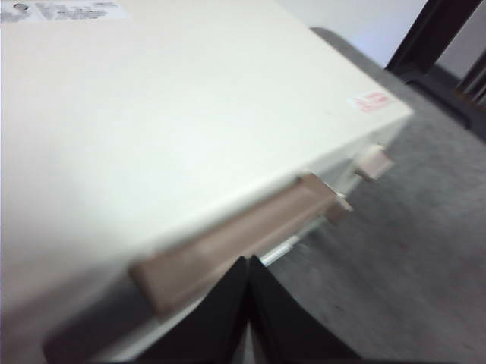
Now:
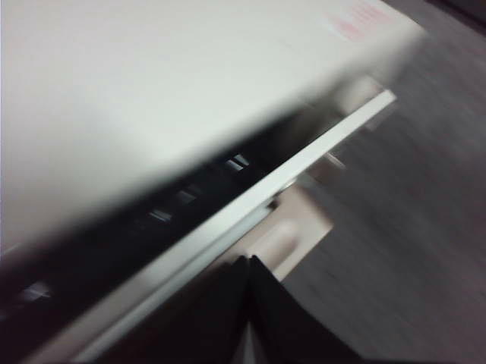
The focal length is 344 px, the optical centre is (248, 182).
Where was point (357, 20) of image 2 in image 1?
[372, 103]
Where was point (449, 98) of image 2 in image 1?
[431, 171]
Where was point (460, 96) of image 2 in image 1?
[440, 170]
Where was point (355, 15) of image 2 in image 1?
[371, 99]
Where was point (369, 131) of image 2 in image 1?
[365, 189]
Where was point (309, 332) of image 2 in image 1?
on the gripper
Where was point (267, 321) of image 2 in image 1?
on the gripper
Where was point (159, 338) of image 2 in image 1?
on the gripper
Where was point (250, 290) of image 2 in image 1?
on the gripper
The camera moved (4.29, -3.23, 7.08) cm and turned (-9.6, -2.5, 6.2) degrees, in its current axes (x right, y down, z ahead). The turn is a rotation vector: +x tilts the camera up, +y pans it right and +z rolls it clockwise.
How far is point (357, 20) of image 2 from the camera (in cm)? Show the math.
In image 1: (372, 103)
Lens distortion: small
With the camera's turn undone = (372, 103) rotated by (9.6, 2.5, -6.2) degrees = (384, 22)
Parallax in x = 384 − 357 = 27 px
Pixels from centre = 384 − 248 = 136 px
Depth = (focal length × move right − pixels from centre × move ahead) ÷ parallax = (344 × 4.29 − 136 × 7.08) ÷ 27 = (1475.76 − 962.88) ÷ 27 = 512.88 ÷ 27 = 19.0 cm
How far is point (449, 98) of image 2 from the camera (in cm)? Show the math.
In image 1: (431, 171)
Lens distortion: small
With the camera's turn undone = (431, 171) rotated by (9.6, 2.5, -6.2) degrees = (450, 90)
Parallax in y = 90 − 98 = -8 px, too small to triangulate
Depth by eye ≈ 51.6 cm
